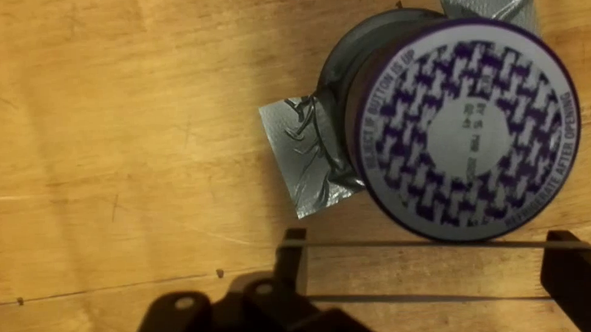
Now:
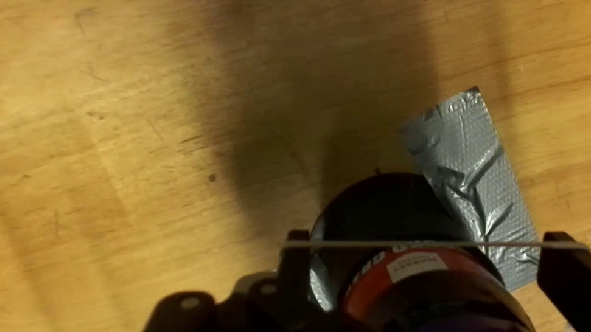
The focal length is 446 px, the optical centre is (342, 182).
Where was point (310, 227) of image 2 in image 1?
[323, 59]
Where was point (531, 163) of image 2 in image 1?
[558, 18]
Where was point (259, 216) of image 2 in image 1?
[273, 38]
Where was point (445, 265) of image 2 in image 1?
moved
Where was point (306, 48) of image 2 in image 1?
out of view
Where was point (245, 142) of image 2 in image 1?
out of view
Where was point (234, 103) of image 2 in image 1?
out of view
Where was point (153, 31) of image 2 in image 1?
out of view
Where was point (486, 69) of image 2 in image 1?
out of view
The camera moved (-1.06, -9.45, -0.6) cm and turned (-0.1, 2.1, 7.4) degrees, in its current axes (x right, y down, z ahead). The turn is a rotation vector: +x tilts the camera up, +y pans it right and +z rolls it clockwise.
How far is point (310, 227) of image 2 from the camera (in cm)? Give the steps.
Match in image 1: (323, 59)
Lens distortion: small
With the camera's turn undone = (323, 59) rotated by (0.1, -2.1, -7.4) degrees = (291, 62)
Disparity in y = 62 - 227 = -165 px
Pixels from centre = 62 - 182 = -120 px
Depth = (focal length · move down - pixels from centre · move ahead) / disparity = (446 · (-9.45) - (-120) · (-0.6)) / (-165) = (-4214.7 - 72) / (-165) = -4286.7 / (-165) = 26.0 cm
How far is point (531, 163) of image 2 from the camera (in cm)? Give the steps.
Match in image 1: (558, 18)
Lens distortion: small
With the camera's turn undone = (558, 18) rotated by (0.1, -2.1, -7.4) degrees = (516, -5)
Disparity in y = -5 - 163 = -168 px
Pixels from centre = -5 - 182 = -187 px
Depth = (focal length · move down - pixels from centre · move ahead) / disparity = (446 · (-9.45) - (-187) · (-0.6)) / (-168) = (-4214.7 - 112.2) / (-168) = -4326.9 / (-168) = 25.8 cm
